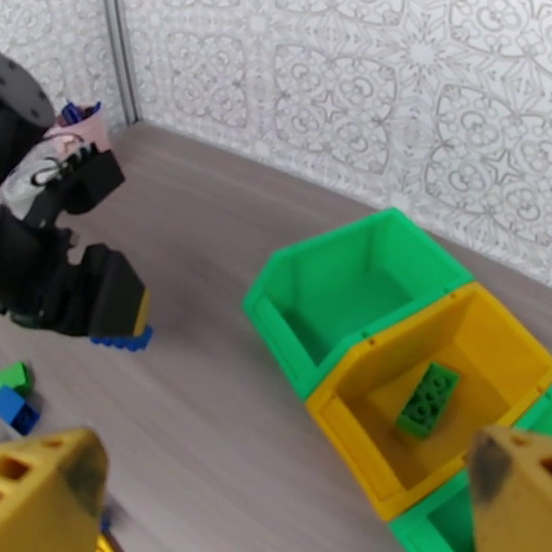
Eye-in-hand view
Is 'go right' good advice for getting the gripper to the shorter blue brick at (x=9, y=404), judging by the camera view?
no
If this photo were flipped horizontally, which side would the green brick at (x=15, y=376) be on, right or left?
right
